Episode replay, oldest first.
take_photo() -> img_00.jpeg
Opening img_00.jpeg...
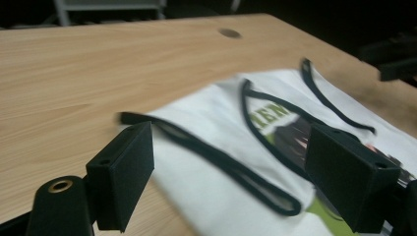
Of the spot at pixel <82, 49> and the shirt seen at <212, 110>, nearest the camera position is the shirt seen at <212, 110>.
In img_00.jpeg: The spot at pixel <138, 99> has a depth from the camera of twenty-five centimetres.
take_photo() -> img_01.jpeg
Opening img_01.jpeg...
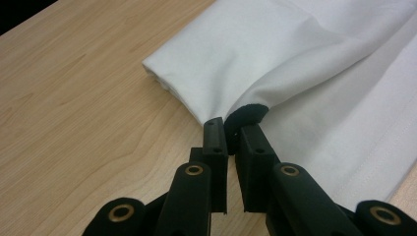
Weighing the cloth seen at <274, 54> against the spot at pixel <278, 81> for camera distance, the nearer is the spot at pixel <278, 81>.
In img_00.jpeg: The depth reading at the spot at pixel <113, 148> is eight centimetres.
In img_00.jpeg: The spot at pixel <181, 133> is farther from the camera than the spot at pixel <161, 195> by four centimetres.
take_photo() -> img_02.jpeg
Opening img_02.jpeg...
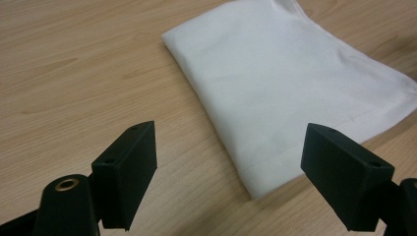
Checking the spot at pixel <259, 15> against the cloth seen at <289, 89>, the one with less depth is the cloth seen at <289, 89>.
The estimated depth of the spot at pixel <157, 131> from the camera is eighteen centimetres.
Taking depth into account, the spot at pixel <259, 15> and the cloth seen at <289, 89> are nine centimetres apart.
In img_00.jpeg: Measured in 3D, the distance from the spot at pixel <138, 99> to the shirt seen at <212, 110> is nine centimetres.
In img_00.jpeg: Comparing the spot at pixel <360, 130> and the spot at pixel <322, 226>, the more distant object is the spot at pixel <360, 130>.
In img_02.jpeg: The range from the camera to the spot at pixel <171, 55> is twenty-three centimetres.
